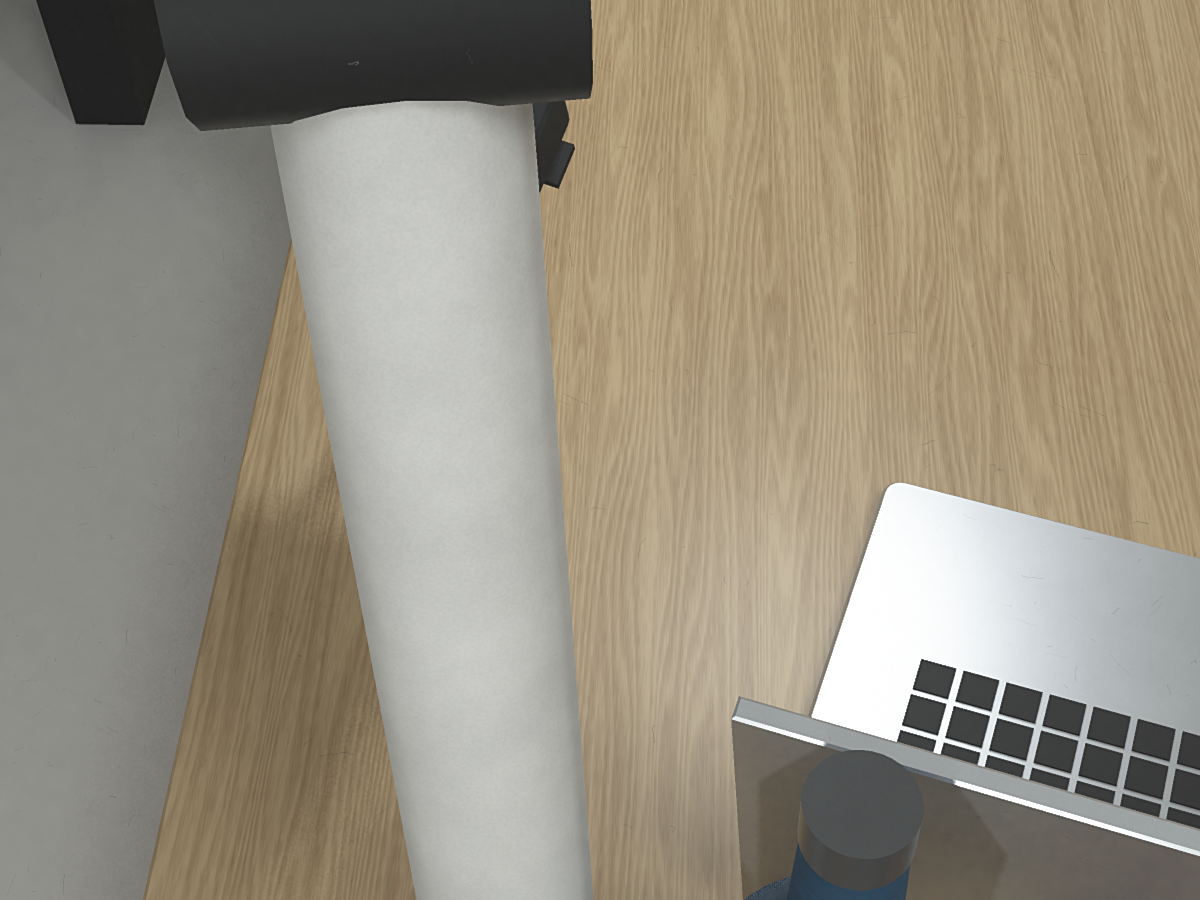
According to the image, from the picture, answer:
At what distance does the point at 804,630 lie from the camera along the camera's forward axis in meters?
0.85

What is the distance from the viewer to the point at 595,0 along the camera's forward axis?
44.89 inches

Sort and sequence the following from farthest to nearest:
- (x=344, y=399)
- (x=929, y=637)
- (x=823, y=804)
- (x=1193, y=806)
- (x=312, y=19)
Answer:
(x=929, y=637), (x=1193, y=806), (x=823, y=804), (x=344, y=399), (x=312, y=19)

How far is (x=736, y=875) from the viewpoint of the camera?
772 millimetres

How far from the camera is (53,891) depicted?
1.77m

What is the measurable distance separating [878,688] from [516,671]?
0.43m

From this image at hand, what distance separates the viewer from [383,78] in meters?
0.30

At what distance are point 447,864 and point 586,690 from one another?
0.37 metres

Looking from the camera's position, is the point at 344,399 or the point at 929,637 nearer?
the point at 344,399

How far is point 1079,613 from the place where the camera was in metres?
0.83

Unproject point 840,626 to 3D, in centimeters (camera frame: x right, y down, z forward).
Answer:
(10.8, 7.9, 83.5)

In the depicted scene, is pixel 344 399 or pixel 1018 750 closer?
pixel 344 399

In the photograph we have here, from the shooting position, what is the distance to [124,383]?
7.133ft

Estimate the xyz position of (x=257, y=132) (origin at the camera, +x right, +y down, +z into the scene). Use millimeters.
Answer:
(-450, -417, 2445)

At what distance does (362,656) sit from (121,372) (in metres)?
1.43

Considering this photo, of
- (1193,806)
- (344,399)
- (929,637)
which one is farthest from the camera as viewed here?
(929,637)

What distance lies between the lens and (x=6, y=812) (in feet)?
5.99

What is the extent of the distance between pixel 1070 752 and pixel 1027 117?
16.58 inches

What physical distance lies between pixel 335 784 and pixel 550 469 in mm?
449

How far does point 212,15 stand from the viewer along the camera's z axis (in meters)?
0.29

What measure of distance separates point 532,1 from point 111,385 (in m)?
1.96

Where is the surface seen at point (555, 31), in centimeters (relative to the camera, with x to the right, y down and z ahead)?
(-0.7, -6.7, 29.7)
